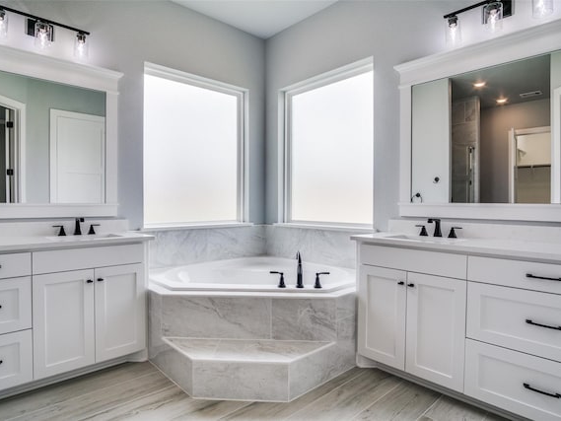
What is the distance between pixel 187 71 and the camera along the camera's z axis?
3.14m

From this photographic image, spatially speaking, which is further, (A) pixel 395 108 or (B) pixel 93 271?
(A) pixel 395 108

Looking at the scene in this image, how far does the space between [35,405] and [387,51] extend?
326cm

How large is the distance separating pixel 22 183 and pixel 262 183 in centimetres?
210

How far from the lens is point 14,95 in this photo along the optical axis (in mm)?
2263

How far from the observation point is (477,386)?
1.79 metres

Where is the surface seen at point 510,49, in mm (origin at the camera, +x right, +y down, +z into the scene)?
(1395, -976, 2126)

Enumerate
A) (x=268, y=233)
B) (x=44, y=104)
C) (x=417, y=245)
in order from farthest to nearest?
(x=268, y=233)
(x=44, y=104)
(x=417, y=245)

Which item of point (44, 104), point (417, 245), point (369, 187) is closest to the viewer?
point (417, 245)

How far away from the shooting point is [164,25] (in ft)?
9.68

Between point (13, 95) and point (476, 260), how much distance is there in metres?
2.99

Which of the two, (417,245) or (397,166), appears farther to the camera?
(397,166)

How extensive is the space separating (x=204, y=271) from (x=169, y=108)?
1501 mm

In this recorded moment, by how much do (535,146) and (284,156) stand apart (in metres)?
2.15

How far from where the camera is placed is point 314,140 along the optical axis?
3.42 m

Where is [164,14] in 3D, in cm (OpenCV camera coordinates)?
(-100, -168, 295)

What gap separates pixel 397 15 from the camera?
2.64m

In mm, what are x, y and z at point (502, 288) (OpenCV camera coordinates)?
(1089, 383, 1719)

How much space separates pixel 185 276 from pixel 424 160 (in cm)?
205

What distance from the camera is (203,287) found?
7.48ft

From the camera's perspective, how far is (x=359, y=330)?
7.49 feet

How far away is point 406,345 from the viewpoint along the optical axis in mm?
2061
